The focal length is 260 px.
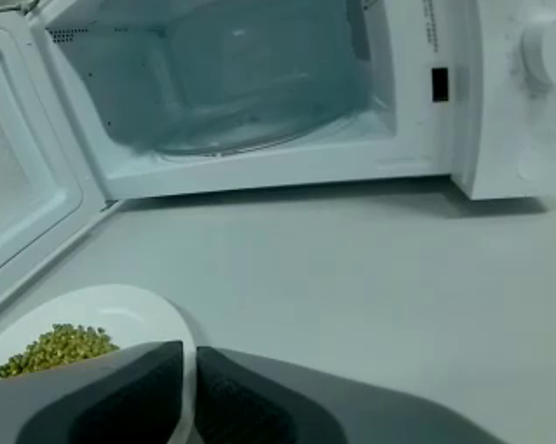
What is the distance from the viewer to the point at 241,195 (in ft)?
0.865

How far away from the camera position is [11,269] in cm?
14.8

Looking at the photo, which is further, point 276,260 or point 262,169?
point 262,169

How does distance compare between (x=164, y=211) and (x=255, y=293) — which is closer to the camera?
(x=255, y=293)

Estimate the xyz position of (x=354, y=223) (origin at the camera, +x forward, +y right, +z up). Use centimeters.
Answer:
(20.1, 5.7, -0.1)

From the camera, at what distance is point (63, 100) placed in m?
0.189

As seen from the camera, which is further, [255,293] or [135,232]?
[135,232]

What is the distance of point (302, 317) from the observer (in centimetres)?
13.9

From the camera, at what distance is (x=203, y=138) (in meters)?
0.310

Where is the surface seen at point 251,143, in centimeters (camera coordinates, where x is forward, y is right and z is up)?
(25.1, -2.3, 7.6)

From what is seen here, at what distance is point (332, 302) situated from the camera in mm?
146

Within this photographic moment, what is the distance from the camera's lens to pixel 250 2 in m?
0.331

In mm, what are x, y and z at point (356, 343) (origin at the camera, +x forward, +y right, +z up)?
(124, 39, -57)

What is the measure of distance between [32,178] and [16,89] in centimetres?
8.7

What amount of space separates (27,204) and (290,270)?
24.1cm

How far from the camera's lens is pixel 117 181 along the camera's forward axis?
0.247m

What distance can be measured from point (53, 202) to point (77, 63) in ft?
0.515

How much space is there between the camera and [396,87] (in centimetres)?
17.2

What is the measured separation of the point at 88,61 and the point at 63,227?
197 millimetres

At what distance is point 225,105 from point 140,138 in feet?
0.586

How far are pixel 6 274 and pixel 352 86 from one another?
0.467 meters
